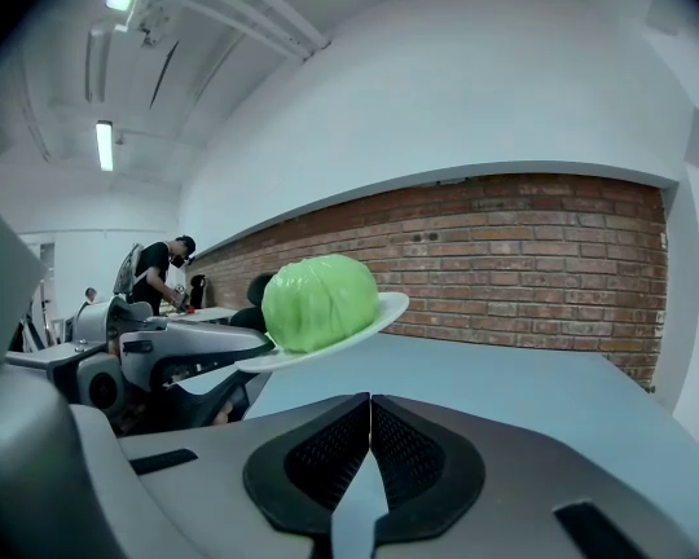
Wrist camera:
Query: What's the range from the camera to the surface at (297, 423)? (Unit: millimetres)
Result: The surface at (297, 423) lies at roughly 69 millimetres from the camera.
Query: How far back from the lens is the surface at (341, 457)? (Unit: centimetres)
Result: From where the picture was taken, the surface at (341, 457) is about 7.1 centimetres away.
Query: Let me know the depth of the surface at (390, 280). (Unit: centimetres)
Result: In camera coordinates, the surface at (390, 280) has a depth of 86.6 centimetres.
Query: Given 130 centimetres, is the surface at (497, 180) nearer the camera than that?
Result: Yes
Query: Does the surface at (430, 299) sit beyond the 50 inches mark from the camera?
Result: No
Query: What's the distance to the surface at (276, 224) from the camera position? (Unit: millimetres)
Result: The z-distance from the camera to the surface at (276, 224) is 1355 millimetres.
